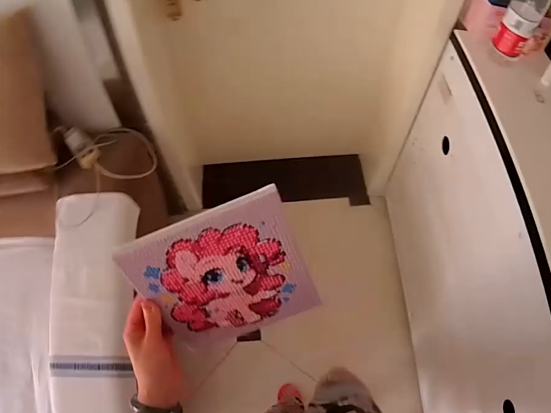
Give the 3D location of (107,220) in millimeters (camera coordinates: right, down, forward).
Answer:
(-490, 42, 1019)

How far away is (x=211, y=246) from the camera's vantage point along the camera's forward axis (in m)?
0.401

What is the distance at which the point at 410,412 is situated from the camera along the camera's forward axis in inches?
53.35

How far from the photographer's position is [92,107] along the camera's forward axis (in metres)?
1.060

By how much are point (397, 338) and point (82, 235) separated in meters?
1.455

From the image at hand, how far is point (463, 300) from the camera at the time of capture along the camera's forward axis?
92.2 cm

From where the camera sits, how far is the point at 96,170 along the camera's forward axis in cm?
104.7

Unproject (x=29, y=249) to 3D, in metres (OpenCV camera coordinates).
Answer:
(-0.865, 0.149, 1.104)

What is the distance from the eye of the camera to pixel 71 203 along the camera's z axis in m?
1.028

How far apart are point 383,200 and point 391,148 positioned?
0.314m

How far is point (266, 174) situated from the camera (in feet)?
6.331

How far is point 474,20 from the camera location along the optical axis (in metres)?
0.831

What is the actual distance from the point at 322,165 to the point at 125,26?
114.3 centimetres

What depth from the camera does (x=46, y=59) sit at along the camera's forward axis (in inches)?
33.86

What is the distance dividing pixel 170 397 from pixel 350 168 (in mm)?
1482

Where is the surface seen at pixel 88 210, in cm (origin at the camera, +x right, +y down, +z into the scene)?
(-55.6, 1.5, 102.2)

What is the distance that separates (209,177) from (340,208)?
67.6 cm
